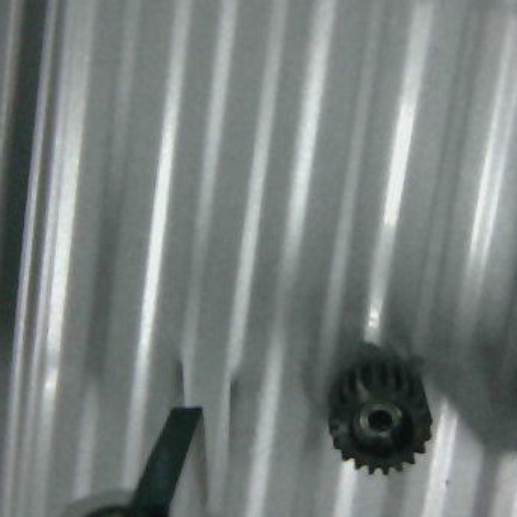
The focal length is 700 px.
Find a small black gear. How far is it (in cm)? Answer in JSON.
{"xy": [382, 418], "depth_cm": 15.2}
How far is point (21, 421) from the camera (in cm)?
16.2
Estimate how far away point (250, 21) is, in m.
0.149
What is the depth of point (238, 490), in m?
0.164
